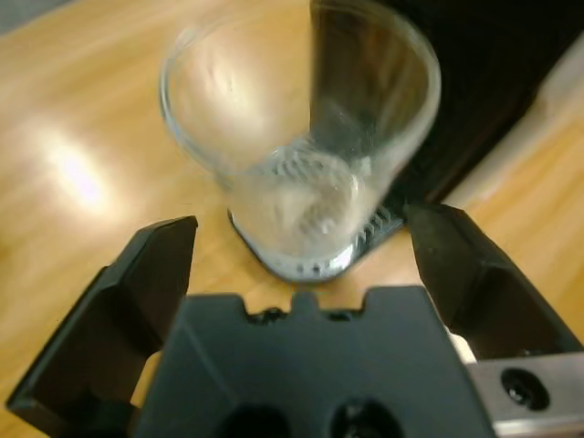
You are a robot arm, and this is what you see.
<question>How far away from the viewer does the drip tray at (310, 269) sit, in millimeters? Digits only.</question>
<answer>135</answer>
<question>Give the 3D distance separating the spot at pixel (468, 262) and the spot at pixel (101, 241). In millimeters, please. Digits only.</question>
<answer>195</answer>
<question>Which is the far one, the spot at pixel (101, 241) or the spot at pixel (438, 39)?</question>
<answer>spot at pixel (101, 241)</answer>
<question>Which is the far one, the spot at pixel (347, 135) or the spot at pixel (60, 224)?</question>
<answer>spot at pixel (60, 224)</answer>
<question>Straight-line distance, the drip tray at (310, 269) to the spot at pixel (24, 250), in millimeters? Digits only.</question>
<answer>184</answer>
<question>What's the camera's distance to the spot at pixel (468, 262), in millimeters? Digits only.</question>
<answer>77</answer>
